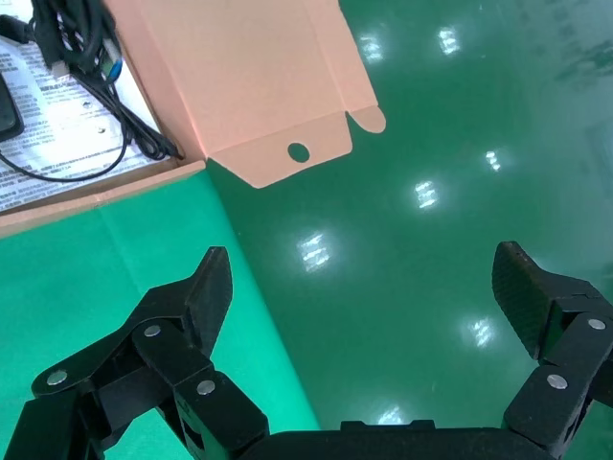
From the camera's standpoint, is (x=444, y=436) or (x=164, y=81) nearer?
(x=444, y=436)

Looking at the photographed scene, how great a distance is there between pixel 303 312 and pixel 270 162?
0.17 m

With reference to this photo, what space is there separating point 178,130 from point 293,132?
112mm

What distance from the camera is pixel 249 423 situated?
0.07 meters

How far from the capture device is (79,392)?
0.287 ft

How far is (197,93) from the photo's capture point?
37.6 cm

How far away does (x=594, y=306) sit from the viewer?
104 millimetres

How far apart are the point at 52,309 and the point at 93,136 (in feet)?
0.49

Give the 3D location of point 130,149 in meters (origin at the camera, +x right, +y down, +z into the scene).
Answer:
(-0.159, -0.073, 0.392)

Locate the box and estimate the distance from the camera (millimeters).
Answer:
(71, 205), 341 millimeters

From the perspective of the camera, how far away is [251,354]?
42.6 centimetres

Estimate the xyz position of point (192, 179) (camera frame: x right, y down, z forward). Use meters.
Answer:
(-0.111, -0.050, 0.422)

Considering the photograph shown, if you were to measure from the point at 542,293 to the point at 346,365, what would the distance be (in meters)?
0.40

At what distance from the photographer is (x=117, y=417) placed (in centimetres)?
9.9

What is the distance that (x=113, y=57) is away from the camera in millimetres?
393

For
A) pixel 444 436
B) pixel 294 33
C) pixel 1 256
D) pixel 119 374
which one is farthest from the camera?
pixel 294 33

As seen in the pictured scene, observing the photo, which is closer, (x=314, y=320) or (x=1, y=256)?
(x=1, y=256)

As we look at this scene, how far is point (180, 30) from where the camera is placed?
37.8 centimetres

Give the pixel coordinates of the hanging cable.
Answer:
[80, 39]
